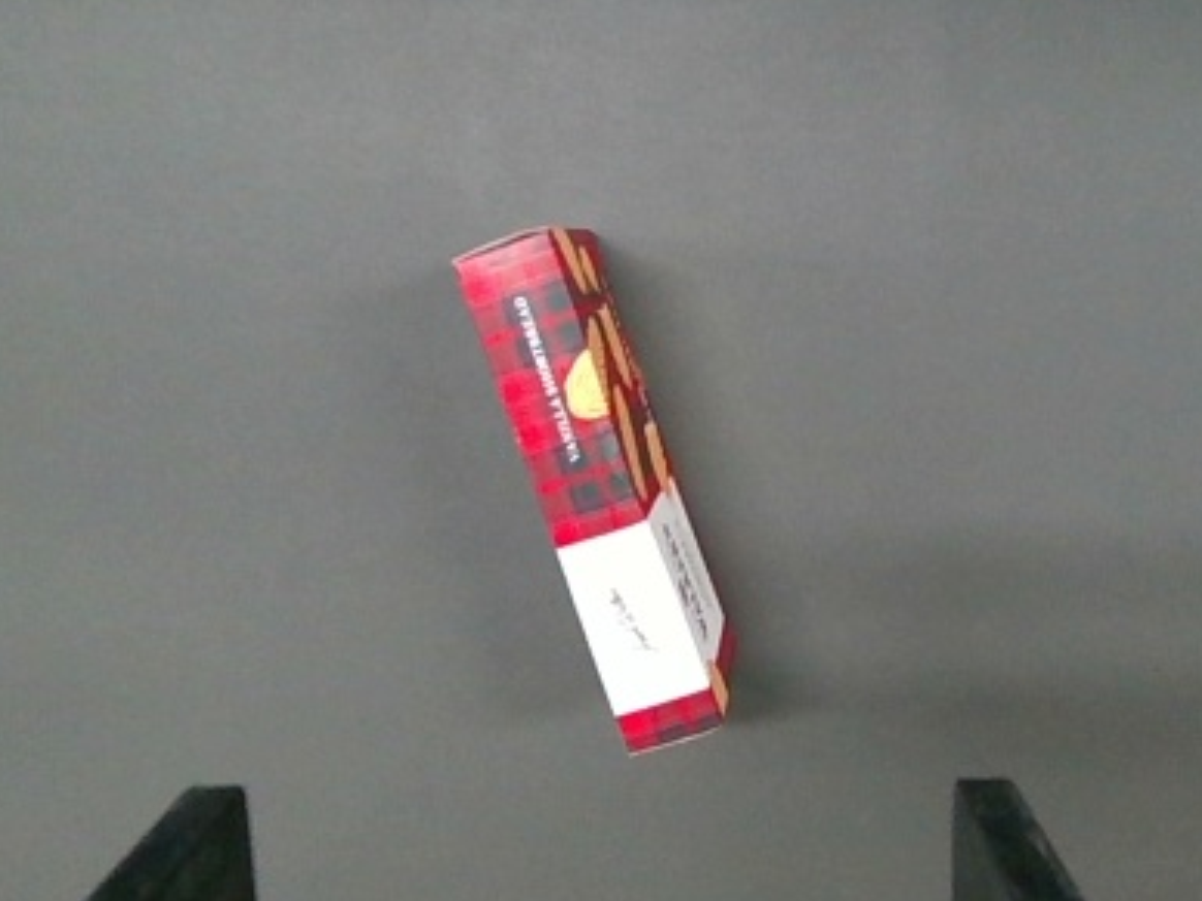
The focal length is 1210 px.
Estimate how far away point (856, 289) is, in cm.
55.9
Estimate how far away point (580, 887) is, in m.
0.604
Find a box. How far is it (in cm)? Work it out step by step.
Pixel: (596, 487)
Endpoints: (517, 233), (690, 737)
Size in the image = sqrt((690 - 517)^2 + (737 - 233)^2) = 533 px
Actual size ≈ 21.2 cm
Distance from the camera = focal length * actual size / size in the image = 1210 * 21.2 / 533 = 48.1 cm
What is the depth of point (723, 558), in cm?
57.9
